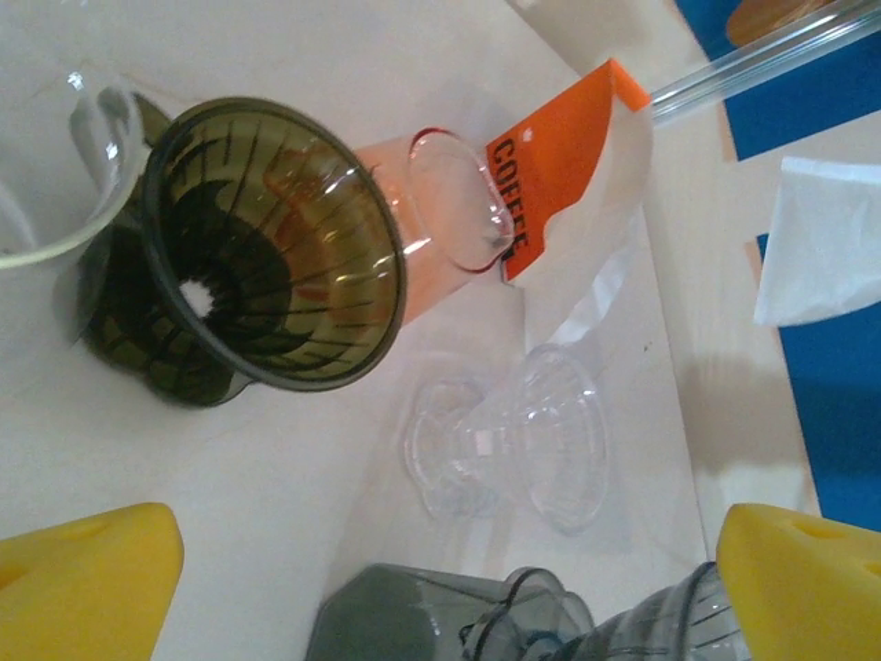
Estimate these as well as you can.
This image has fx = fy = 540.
Along the gripper's pointing direction, would the dark olive dripper at (263, 248) lie beyond a 30 centimetres advance? Return a boolean. False
Do I correct left or right to get aligned with the dark olive dripper at (263, 248)? left
How far in the gripper's pointing direction does the orange dripper at (448, 200) lie beyond the fingertips in cm? No need to be exact. Digits only. 20
